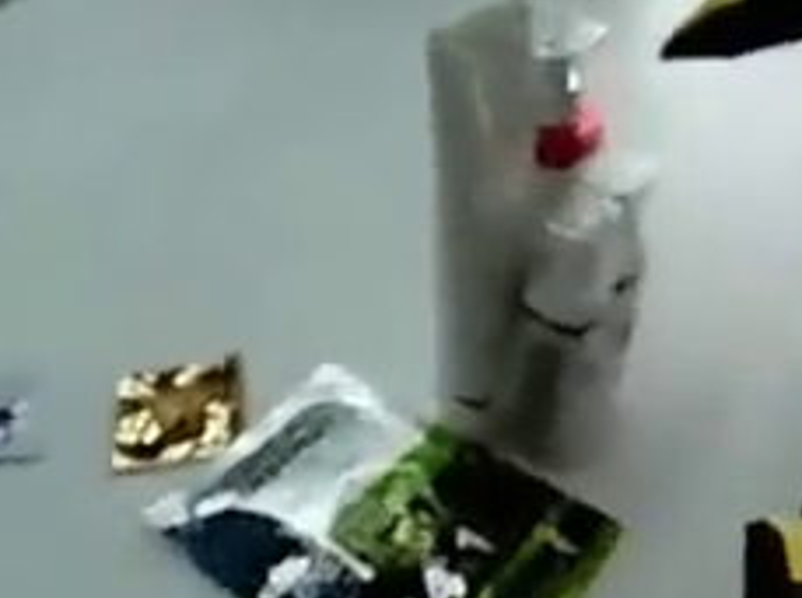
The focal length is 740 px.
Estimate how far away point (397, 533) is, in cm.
26.6
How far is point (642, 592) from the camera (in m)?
0.227
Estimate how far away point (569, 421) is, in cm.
26.8
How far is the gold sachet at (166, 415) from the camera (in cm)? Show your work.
Actual span ≈ 6.4 cm
Endpoints: (111, 424), (243, 404)
Span in the image = √((243 - 111)² + (424 - 404)²) = 134 px
Depth = focal length × actual span / span in the image = 740 × 6.4 / 134 = 35.3 cm
